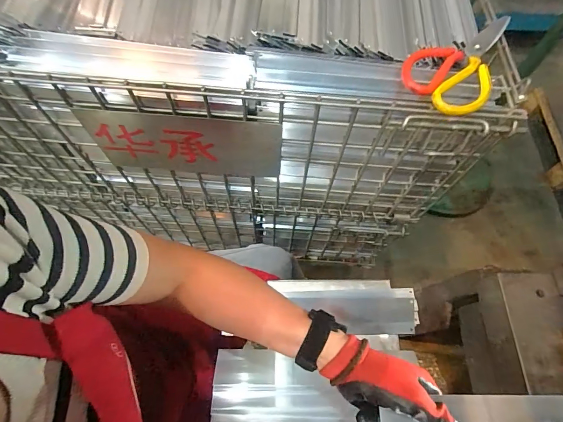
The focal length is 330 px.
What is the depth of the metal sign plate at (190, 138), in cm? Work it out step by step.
Edge pixels: (87, 132), (281, 147)
Actual size parallel to the image plane ≈ 31.8 cm
Apparent size = √((281 − 87)² + (147 − 132)²) = 195 px
Depth = focal length × actual size ÷ apparent size = 330 × 31.8 ÷ 195 = 53.8 cm
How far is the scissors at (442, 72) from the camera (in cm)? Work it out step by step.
Edge pixels: (401, 65), (509, 22)
Actual size parallel to the image plane ≈ 15.6 cm
Apparent size = √((509 − 401)² + (65 − 22)²) = 116 px
Depth = focal length × actual size ÷ apparent size = 330 × 15.6 ÷ 116 = 44.4 cm
